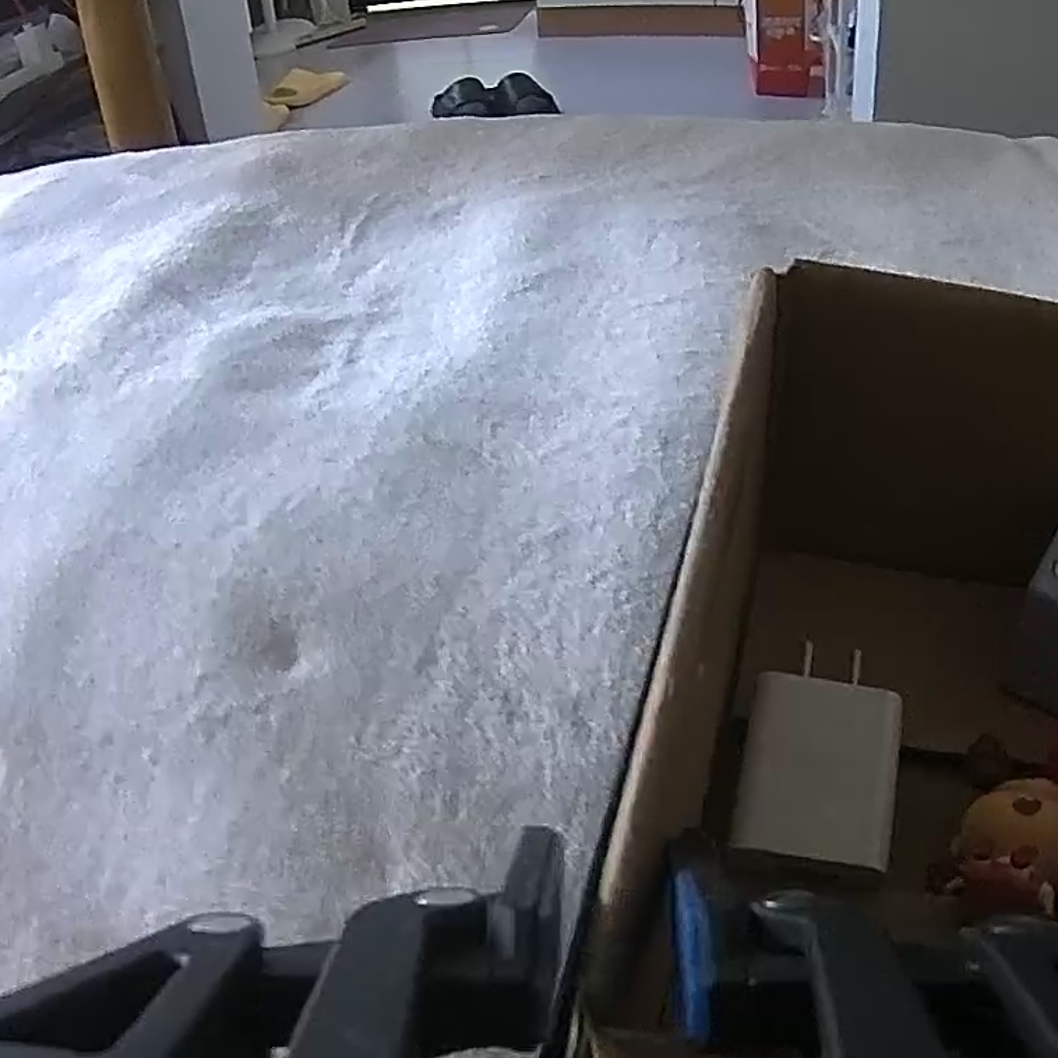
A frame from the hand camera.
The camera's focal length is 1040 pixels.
the depth at the white charger at [814, 804], in cm? No need to be exact. Number only.

20

I'm about to grab the white charger at [814, 804]. How wide is it, in cm? No need to be exact. Number only.

3

Please estimate how far the white charger at [814, 804] lies from the cardboard box at [907, 431]. [cm] No need to be exact. Number only.

10

The cardboard box at [907, 431] and the white fuzzy blanket at [23, 571]: which one is nearer to the camera?

cardboard box

